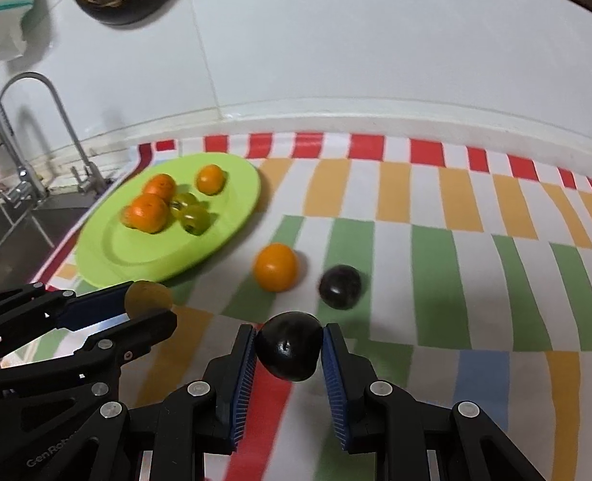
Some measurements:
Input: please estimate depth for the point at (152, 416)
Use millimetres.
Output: 62 millimetres
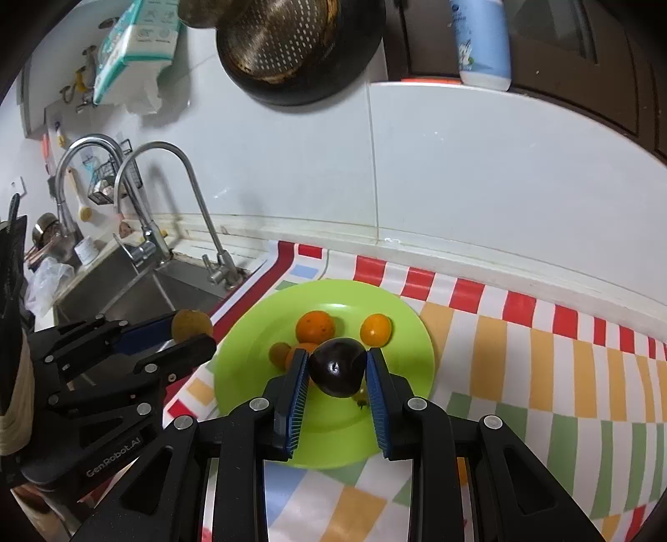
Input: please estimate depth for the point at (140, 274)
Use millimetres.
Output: 491 millimetres
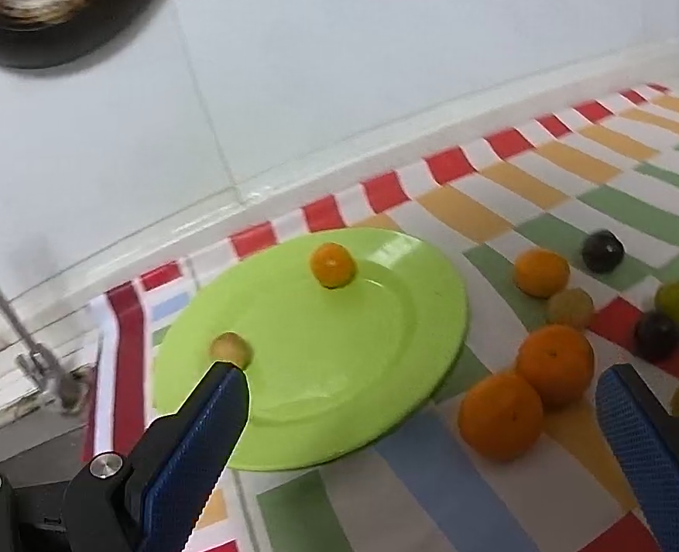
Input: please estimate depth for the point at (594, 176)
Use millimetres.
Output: 380 millimetres
